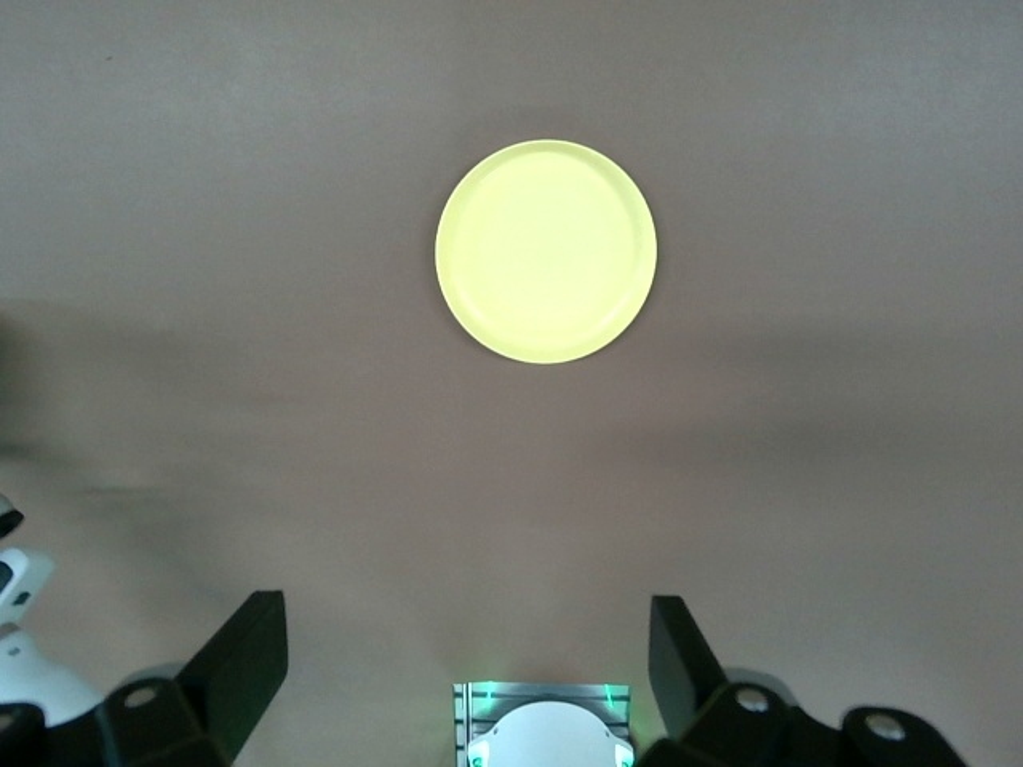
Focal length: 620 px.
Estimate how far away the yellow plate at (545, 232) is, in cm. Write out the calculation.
Physical span ≈ 18.3 cm
Opposite edges: (546, 141), (546, 361)
Span in the image = 361 - 141 = 220 px
Distance from the camera = focal length · physical span / span in the image = 620 · 18.3 / 220 = 51.6 cm
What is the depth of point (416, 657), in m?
0.650
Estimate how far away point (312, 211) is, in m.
0.525
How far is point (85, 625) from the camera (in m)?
0.648
